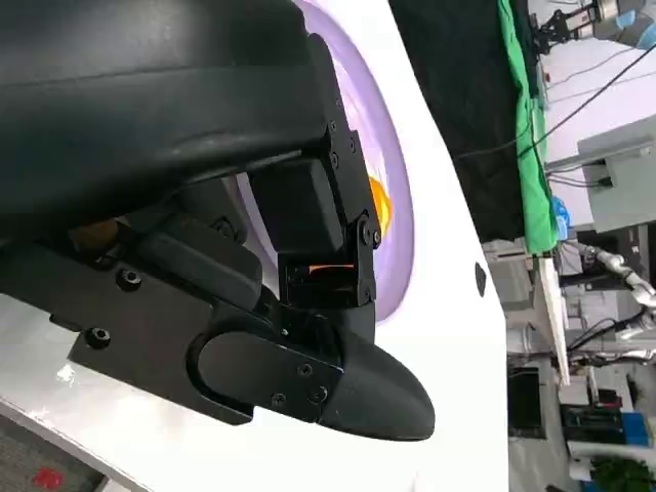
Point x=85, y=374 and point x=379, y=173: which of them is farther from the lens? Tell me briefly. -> Point x=379, y=173, it's more distant.
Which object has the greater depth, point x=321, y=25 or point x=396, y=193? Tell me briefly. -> Point x=396, y=193 is further away.
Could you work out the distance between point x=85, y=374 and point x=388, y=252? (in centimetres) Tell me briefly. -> About 23 cm.
